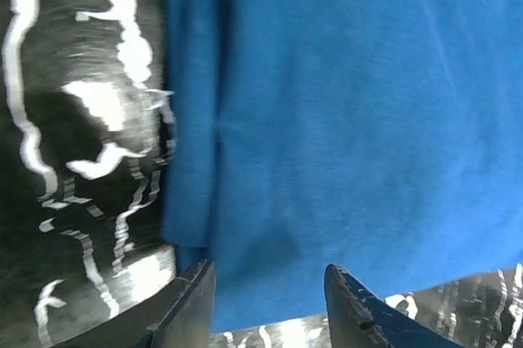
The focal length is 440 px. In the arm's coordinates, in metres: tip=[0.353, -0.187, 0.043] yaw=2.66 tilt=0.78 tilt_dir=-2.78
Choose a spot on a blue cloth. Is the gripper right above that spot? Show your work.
Blue cloth: at (384, 103)
Where the gripper would land: (242, 259)
Gap right in the picture ≈ 0.062 m
Gap up in the picture ≈ 0.056 m
Picture right, in the arm's axes = (cos(yaw), sin(yaw)) = (cos(2.66), sin(2.66)) = (-0.886, 0.463)
Picture up, in the arm's axes = (-sin(yaw), cos(yaw)) = (-0.463, -0.886)
Move = gap right × picture right + gap up × picture up = 0.062 × (-0.886, 0.463) + 0.056 × (-0.463, -0.886) = (-0.081, -0.021) m
Target = tip + move = (0.353, -0.187) + (-0.081, -0.021) = (0.272, -0.208) m
Distance to move = √((-0.081)² + (-0.021)²) = 0.084 m
Lined up (within 0.02 m)? 0.084 ≥ 0.02, so no
